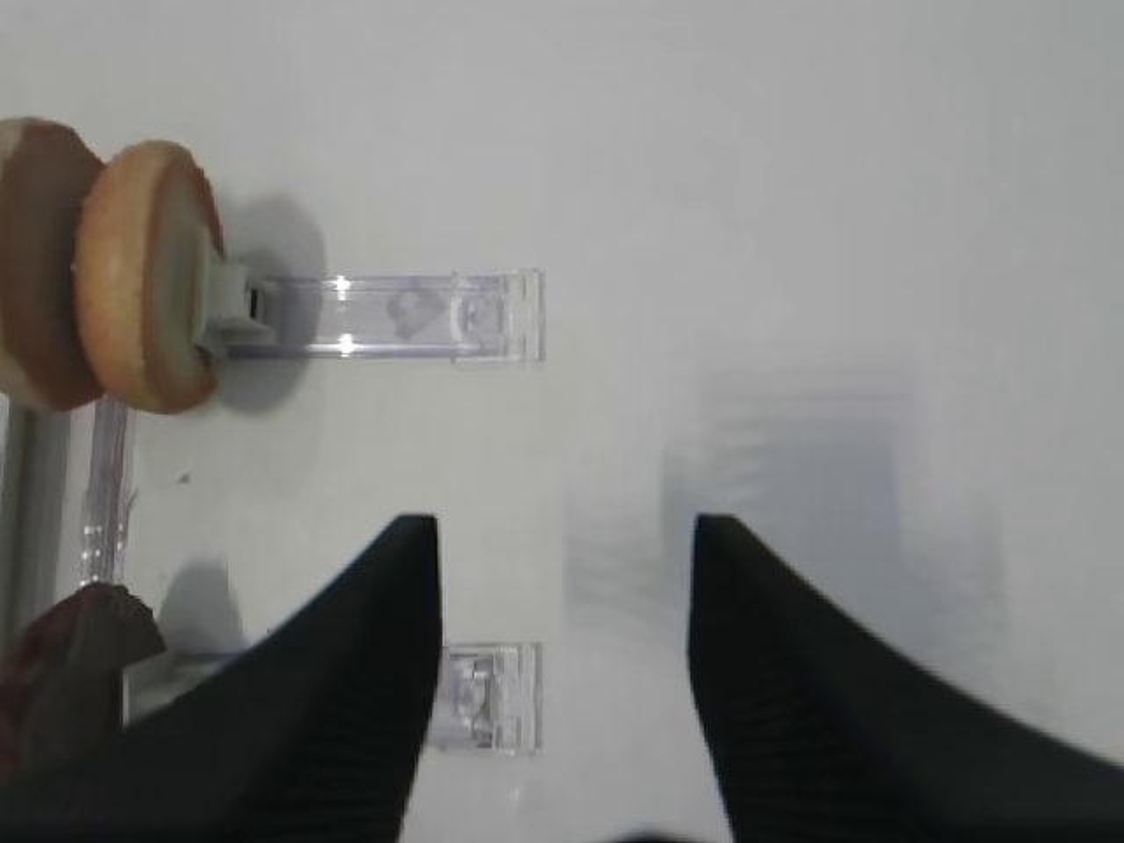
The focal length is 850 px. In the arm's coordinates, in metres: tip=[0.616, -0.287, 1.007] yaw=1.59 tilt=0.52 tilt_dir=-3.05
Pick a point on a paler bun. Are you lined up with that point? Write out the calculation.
Paler bun: at (151, 271)
Where the gripper would land: (583, 537)
Gap right in the picture ≈ -0.131 m
Gap up in the picture ≈ 0.083 m
Picture right, in the arm's axes = (cos(yaw), sin(yaw)) = (cos(1.59), sin(1.59)) = (-0.019, 1.000)
Picture up, in the arm's axes = (-sin(yaw), cos(yaw)) = (-1.000, -0.019)
Move = gap right × picture right + gap up × picture up = -0.131 × (-0.019, 1.000) + 0.083 × (-1.000, -0.019) = (-0.081, -0.133) m
Goal = tip + move = (0.616, -0.287) + (-0.081, -0.133) = (0.535, -0.420) m
Length of the move = √((-0.081)² + (-0.133)²) = 0.156 m
Lined up (within 0.02 m)? 0.156 ≥ 0.02, so no
